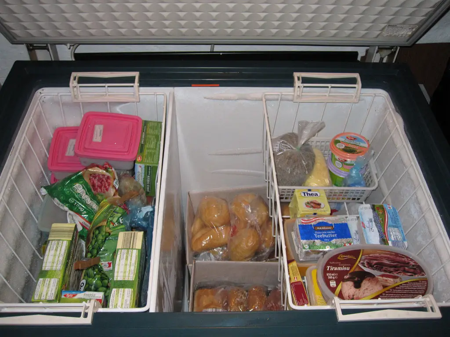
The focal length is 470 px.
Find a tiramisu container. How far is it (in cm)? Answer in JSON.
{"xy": [372, 273], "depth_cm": 87.0}
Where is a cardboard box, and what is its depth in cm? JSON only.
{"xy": [232, 274], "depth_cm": 122.2}
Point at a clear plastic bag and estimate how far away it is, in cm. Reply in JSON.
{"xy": [237, 299], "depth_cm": 117.5}
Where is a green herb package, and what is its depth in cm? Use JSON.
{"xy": [83, 194], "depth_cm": 103.0}
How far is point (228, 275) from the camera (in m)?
1.225
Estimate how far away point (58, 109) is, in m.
1.122
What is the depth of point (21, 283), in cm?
97.2
